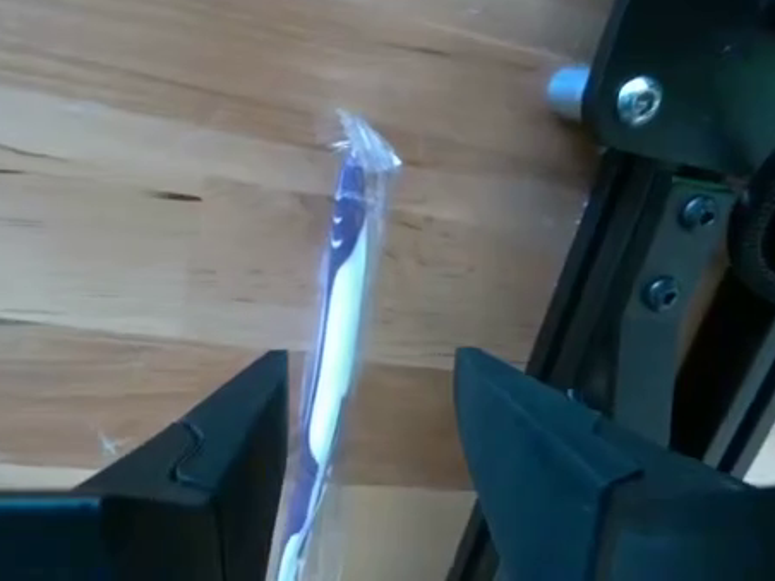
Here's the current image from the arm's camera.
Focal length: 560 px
Is the black frame rail at <660, 221> sitting left or right of the fingertips? Reply in plain English.
With the gripper as reference, the black frame rail at <660, 221> sits to the right.
Sideways distance, fingertips to the wrapped white-and-blue plastic toothbrush at <335, 323>? In cm, please. Reply in plain English.
With respect to the gripper tips, the lateral displacement of the wrapped white-and-blue plastic toothbrush at <335, 323> is 0.9 centimeters to the left.
How far forward of the tool tip is the black frame rail at <660, 221>, along the tool axis? In cm, please. Reply in plain English.
Along the tool axis, the black frame rail at <660, 221> sits beyond the tool tip by 1.8 centimeters.
